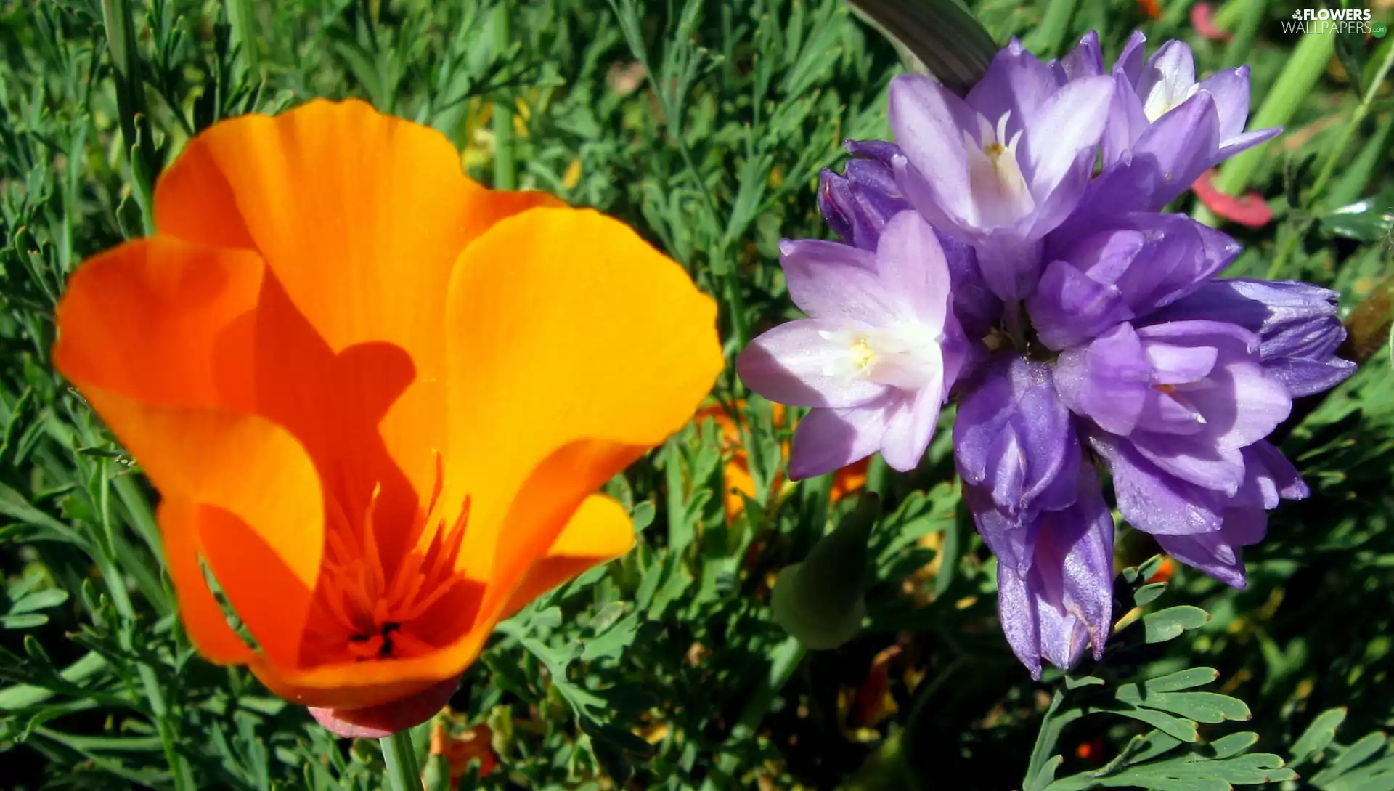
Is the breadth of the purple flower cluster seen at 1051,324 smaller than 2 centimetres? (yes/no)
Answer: no
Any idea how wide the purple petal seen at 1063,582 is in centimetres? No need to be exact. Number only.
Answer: 1
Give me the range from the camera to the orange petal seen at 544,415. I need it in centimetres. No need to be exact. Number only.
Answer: 13
